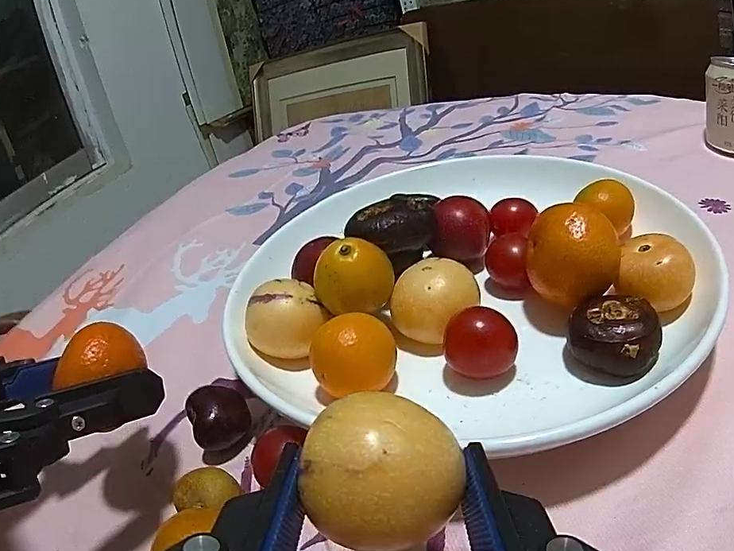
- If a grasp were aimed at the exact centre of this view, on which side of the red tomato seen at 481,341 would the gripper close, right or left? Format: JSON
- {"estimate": "left"}
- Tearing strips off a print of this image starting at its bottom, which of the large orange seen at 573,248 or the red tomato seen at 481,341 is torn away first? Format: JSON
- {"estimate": "the red tomato"}
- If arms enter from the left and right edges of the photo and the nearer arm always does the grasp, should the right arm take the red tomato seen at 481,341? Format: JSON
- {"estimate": "yes"}
